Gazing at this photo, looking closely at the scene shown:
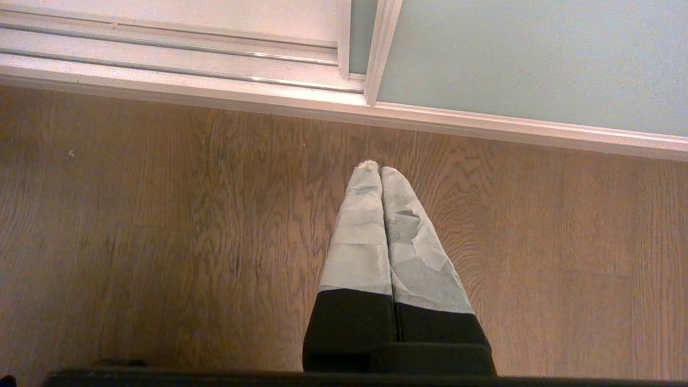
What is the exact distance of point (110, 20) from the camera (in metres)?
0.56

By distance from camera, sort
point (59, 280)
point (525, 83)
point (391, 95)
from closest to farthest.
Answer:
1. point (525, 83)
2. point (391, 95)
3. point (59, 280)

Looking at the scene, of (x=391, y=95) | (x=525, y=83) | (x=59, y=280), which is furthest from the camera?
(x=59, y=280)

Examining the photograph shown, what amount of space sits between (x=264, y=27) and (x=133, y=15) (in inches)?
8.45

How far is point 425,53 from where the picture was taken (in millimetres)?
380

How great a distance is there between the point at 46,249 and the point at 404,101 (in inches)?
26.23

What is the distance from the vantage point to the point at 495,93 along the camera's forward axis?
0.47 m

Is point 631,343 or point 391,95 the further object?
point 631,343

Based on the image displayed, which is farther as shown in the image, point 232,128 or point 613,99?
point 232,128

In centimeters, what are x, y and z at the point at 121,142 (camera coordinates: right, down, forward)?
(-40.8, -9.3, 62.0)

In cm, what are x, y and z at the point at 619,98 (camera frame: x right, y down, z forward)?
(35.1, -12.3, 44.1)

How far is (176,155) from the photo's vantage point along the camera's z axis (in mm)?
621

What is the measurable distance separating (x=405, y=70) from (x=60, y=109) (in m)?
0.62

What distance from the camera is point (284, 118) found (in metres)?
0.63

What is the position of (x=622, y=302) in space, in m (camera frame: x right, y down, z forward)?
(0.517, 0.204, 0.642)

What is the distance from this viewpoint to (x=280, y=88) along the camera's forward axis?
568mm

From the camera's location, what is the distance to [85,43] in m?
0.56

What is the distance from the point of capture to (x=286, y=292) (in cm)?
61.0

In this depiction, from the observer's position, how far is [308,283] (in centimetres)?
61.3

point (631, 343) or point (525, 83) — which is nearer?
point (525, 83)

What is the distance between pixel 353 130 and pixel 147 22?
1.259 feet

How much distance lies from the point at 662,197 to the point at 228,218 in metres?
0.83

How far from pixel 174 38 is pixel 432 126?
0.46 meters
